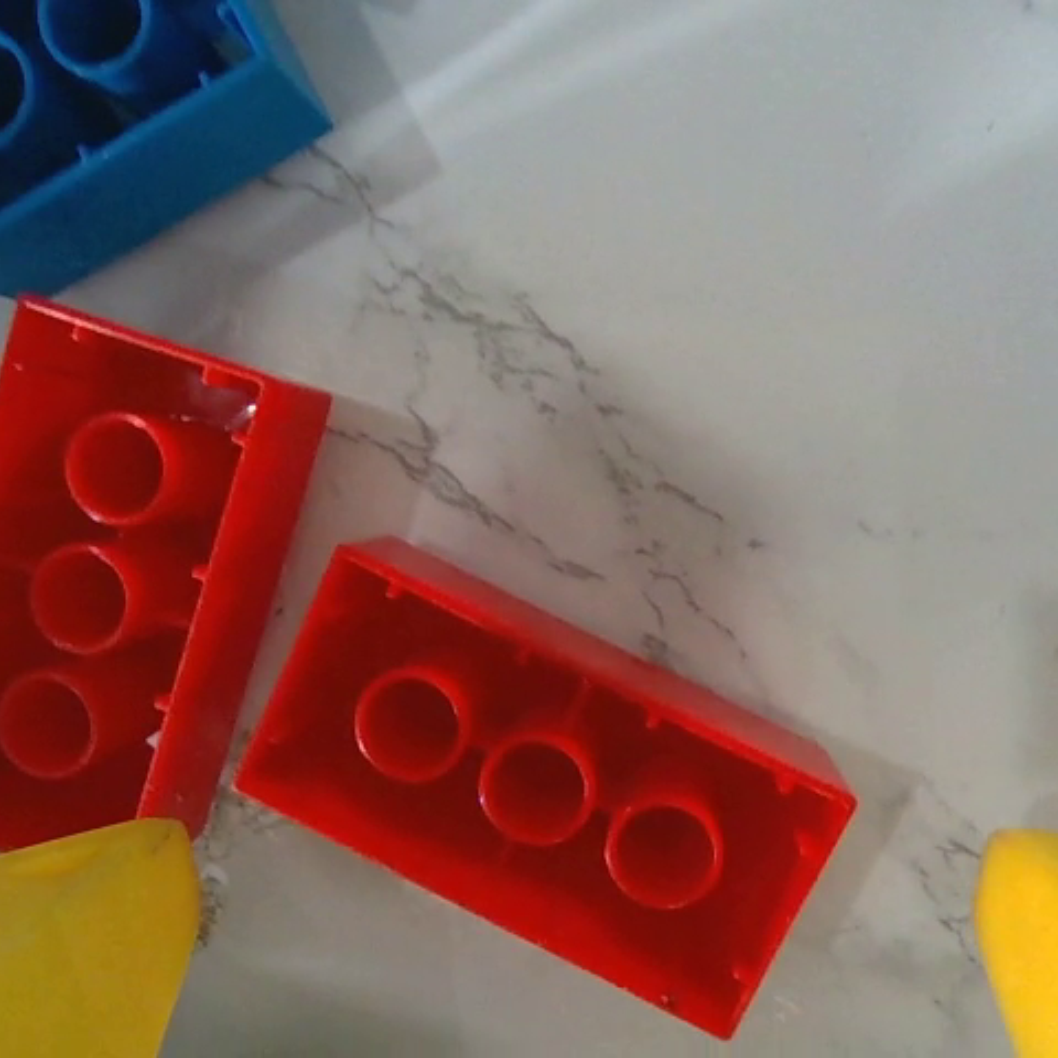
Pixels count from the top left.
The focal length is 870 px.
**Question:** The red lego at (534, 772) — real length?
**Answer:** about 6.4 cm

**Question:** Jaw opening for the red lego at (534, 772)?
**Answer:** about 3.5 cm

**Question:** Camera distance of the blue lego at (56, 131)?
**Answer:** about 9.8 cm

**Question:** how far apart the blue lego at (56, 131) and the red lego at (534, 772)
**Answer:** about 9.3 cm

